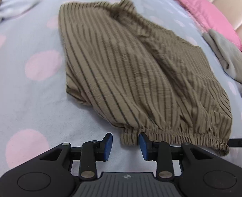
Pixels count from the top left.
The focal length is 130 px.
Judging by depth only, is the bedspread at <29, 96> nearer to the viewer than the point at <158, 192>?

No

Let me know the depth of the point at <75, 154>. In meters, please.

0.090

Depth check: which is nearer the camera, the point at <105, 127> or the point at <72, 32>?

point at <105, 127>

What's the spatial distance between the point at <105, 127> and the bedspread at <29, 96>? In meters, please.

0.133

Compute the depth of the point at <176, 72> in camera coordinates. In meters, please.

0.224

